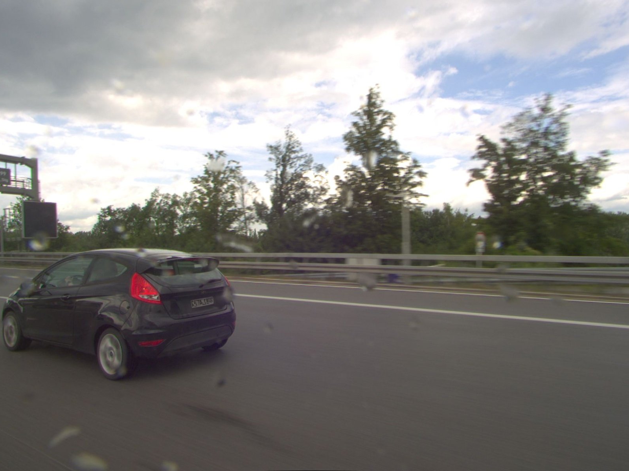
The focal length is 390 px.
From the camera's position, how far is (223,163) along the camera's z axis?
42.6m

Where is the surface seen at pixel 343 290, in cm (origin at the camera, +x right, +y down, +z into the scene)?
(99, 181, 1321)

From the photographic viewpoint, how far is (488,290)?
42.5 feet

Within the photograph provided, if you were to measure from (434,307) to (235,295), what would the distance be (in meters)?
6.90

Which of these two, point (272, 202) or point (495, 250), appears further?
point (272, 202)

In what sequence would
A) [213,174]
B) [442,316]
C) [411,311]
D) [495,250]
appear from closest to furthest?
[442,316] < [411,311] < [495,250] < [213,174]

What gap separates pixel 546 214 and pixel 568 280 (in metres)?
18.2

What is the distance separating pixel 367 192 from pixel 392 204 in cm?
207

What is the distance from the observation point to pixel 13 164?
3202cm

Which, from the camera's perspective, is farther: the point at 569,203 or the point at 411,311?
the point at 569,203

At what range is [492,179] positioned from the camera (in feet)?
89.1

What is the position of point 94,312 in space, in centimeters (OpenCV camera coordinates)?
(-253, 85, 438)

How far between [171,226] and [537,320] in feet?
146

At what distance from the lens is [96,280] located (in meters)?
4.68

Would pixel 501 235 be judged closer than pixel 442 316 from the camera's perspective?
No

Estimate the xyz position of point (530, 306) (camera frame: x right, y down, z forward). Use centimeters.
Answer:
(546, 172, 980)

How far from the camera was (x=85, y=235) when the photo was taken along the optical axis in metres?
52.7

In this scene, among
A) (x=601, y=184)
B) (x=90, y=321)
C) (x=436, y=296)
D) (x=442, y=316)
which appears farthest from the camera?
(x=601, y=184)

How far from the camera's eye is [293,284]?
15370 millimetres

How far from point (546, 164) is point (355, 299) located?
77.0 ft

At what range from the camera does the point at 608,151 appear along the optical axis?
28.0 meters

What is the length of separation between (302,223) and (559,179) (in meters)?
18.8

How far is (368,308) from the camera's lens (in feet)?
30.9
